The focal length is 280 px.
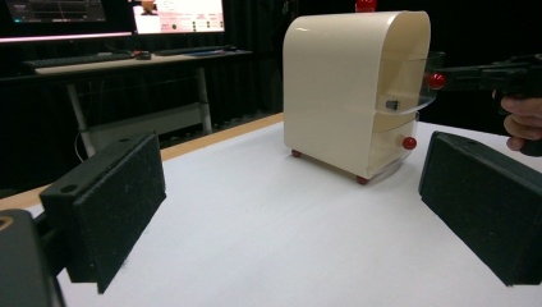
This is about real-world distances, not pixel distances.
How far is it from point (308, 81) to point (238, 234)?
22.3cm

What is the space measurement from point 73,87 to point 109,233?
1.678 m

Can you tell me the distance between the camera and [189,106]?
75.92 inches

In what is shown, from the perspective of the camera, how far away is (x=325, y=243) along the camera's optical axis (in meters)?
0.279

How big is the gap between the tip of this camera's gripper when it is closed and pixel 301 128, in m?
0.315

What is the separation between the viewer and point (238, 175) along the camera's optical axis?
1.365ft

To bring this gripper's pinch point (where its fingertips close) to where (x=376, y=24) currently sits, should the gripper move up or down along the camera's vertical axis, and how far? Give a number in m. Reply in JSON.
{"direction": "up", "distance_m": 0.145}

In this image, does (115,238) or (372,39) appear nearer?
(115,238)

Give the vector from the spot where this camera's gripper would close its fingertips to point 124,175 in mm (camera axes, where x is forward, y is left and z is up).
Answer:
(-34, 51, -4)

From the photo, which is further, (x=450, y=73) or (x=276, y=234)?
(x=450, y=73)

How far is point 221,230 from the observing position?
0.991ft

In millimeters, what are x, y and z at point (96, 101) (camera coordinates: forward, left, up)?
(1780, 1126, 337)

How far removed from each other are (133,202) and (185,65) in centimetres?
134.5

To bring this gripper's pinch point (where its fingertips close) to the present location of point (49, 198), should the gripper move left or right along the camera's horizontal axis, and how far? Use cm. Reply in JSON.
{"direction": "left", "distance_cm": 5.9}

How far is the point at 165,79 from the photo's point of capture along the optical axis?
206.9 centimetres

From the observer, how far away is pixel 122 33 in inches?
58.85

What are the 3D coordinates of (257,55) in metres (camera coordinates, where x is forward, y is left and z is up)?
(1.541, 0.075, 0.546)

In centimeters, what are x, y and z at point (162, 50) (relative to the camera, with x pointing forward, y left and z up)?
(165.0, 64.5, 61.7)

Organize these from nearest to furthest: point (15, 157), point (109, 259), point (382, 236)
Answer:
point (109, 259), point (382, 236), point (15, 157)

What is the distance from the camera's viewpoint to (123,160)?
7.9 cm

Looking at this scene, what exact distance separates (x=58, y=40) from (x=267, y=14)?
5.974 ft

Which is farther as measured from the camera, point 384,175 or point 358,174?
point 384,175

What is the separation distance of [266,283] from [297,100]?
26.0 centimetres

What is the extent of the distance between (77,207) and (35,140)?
2.012m

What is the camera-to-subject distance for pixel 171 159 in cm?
47.6

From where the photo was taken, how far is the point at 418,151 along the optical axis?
0.477 meters

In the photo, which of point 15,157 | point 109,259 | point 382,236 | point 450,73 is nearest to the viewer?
point 109,259
